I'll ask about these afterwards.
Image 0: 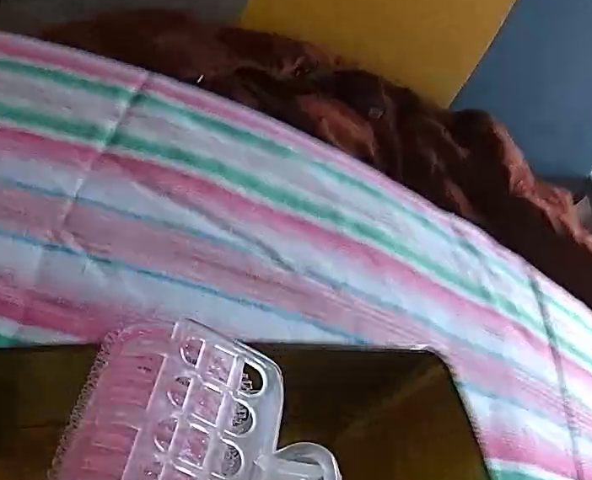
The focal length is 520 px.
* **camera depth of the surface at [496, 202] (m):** 0.67
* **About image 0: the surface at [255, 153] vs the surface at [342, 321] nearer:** surface at [342, 321]
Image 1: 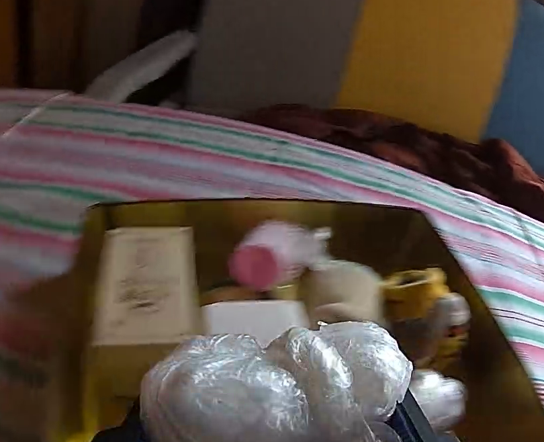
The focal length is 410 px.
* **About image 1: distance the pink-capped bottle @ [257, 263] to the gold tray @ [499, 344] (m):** 0.18
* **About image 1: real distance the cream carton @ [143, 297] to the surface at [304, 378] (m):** 0.15
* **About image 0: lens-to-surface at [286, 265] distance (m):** 0.26
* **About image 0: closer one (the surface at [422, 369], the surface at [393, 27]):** surface at [422, 369]
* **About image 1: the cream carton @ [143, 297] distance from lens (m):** 0.22
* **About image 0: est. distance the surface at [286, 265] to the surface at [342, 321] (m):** 0.04
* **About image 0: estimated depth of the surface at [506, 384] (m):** 0.30
